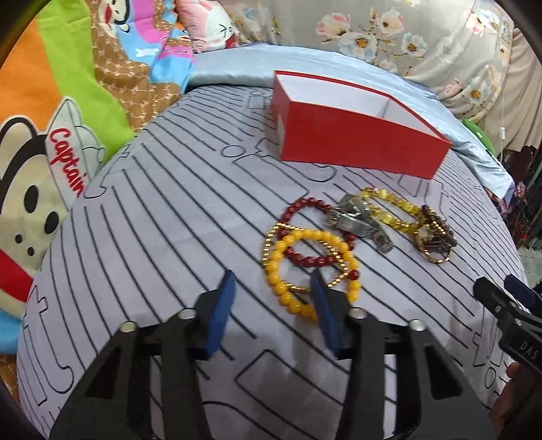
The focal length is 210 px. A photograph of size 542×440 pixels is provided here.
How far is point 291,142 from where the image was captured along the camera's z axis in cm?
19.6

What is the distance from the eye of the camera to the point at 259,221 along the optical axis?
0.16 metres

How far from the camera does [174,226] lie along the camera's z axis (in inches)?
5.75

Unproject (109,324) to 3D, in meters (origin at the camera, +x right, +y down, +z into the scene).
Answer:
(-0.104, 0.067, 0.091)

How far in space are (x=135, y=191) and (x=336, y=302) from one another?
185mm

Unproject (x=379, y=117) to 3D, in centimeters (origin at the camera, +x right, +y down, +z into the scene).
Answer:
(21.6, -20.4, 33.7)

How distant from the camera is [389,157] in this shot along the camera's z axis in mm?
210

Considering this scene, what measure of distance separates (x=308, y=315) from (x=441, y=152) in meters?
0.27

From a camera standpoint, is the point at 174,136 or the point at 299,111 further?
the point at 174,136

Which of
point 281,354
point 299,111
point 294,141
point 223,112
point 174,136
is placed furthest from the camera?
point 223,112

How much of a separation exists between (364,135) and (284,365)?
0.696ft

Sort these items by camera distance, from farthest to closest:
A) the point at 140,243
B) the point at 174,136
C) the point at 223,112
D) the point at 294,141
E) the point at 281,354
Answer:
the point at 223,112 → the point at 174,136 → the point at 294,141 → the point at 140,243 → the point at 281,354

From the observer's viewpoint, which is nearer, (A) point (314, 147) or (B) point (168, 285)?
(B) point (168, 285)

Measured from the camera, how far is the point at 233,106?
0.979 ft

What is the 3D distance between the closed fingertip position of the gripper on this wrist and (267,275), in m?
0.002

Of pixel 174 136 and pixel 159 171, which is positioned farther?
pixel 174 136

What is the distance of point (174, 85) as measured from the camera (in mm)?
328

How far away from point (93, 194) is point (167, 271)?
0.13m

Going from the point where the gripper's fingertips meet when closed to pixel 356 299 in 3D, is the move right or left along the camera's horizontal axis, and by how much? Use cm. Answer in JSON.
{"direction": "right", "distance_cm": 5.6}

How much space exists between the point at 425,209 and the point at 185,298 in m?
0.22

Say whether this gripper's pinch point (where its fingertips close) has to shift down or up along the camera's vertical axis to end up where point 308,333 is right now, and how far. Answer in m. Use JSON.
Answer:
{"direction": "down", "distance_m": 0.032}

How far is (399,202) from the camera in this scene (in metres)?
0.19

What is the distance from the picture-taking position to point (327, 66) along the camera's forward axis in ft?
1.90

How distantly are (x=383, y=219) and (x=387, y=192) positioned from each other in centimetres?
3.7

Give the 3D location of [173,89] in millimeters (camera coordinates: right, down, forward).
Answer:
(-198, -266, 328)

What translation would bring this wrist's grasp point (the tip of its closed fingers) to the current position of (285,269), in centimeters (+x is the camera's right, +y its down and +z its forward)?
(1.0, -0.2, 0.5)

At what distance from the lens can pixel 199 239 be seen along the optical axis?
14.2 centimetres
